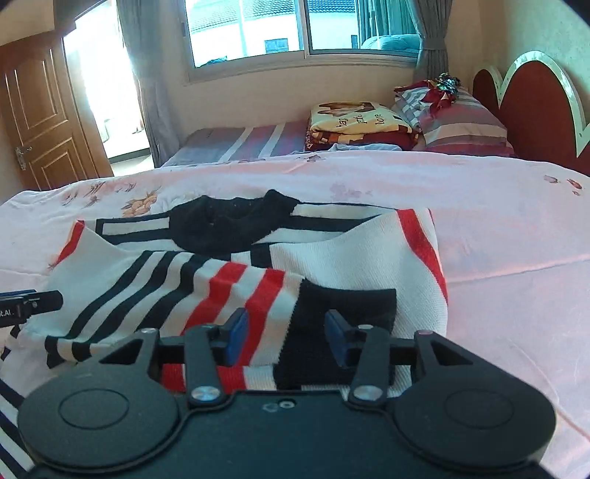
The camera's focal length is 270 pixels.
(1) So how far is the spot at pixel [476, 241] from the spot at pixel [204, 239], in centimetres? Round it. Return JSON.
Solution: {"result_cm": 29}
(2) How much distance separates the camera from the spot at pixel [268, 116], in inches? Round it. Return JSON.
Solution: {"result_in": 64}
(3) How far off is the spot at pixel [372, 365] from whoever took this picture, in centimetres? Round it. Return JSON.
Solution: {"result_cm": 7}
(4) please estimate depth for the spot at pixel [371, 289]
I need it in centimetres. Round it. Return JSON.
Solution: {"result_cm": 20}
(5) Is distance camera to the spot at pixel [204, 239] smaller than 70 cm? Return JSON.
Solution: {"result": true}
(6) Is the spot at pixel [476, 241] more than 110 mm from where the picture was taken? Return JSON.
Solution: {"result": true}
